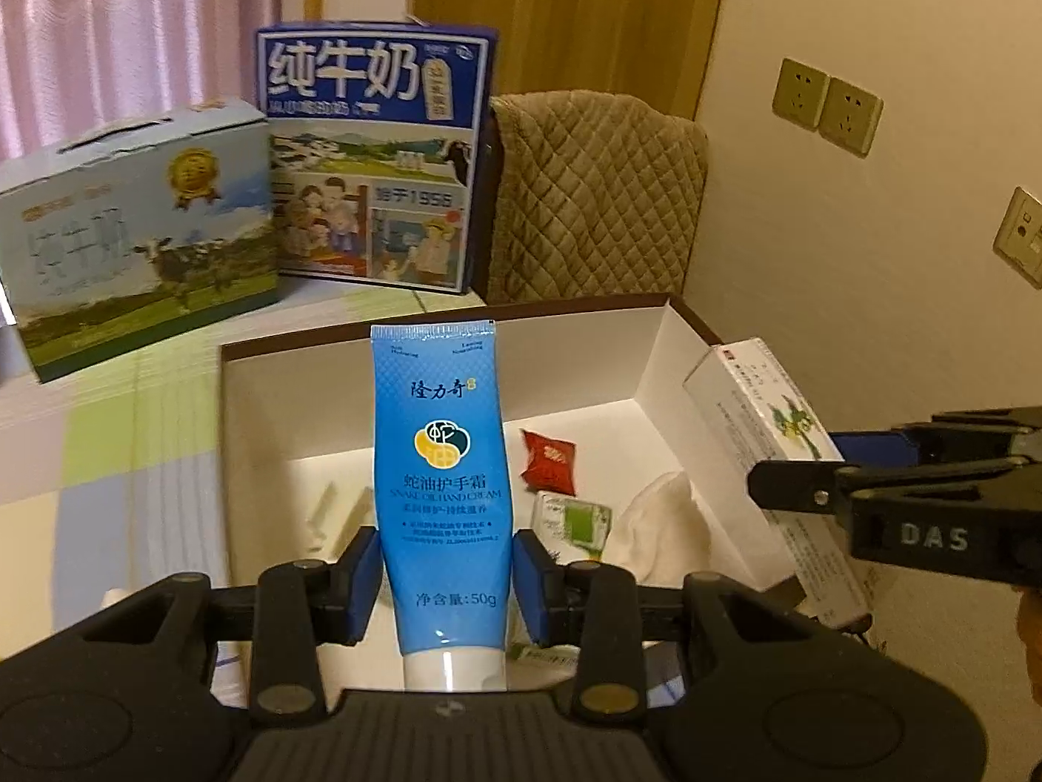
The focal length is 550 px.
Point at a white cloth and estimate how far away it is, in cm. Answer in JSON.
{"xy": [658, 528], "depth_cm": 31.9}
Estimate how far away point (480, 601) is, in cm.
14.4
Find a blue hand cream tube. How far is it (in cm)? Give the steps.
Position in the image: (439, 476)
Edges: (375, 510), (511, 505)
Size in the image = √((511 - 375)² + (510 - 505)²) = 136 px
Physical size ≈ 4.0 cm
Depth = focal length × physical size / size in the image = 550 × 4.0 / 136 = 16.2 cm
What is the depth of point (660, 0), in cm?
58.1
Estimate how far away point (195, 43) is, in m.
1.00
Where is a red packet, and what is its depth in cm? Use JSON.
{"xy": [550, 462], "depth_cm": 40.1}
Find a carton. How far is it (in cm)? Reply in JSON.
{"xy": [772, 454], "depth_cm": 18.7}
